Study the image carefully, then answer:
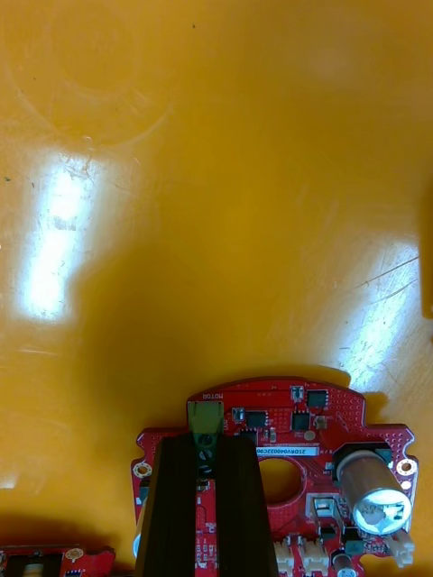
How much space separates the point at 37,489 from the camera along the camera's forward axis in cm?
11.8

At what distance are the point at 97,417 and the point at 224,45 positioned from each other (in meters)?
0.104

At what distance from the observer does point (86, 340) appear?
0.320ft

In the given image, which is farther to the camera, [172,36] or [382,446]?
[382,446]

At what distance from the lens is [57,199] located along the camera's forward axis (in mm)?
83

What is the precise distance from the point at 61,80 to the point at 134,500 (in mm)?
123

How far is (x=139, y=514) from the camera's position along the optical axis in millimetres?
118

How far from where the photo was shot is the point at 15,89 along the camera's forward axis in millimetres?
74

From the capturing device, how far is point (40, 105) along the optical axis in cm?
7.5

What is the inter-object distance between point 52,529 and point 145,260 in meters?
0.110

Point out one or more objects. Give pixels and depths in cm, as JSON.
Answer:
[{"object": "green connector block", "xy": [206, 416], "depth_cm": 10.4}, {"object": "red circuit board", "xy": [298, 445], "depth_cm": 10.9}]

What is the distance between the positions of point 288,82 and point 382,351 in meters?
0.078

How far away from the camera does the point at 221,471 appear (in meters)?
0.090

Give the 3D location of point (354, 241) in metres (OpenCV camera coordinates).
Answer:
(0.038, -0.010, 0.091)

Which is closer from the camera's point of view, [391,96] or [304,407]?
[391,96]

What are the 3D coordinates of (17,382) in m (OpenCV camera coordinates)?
(-0.055, 0.030, 0.102)

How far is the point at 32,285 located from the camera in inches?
3.57

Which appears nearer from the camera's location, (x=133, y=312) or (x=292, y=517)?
(x=133, y=312)
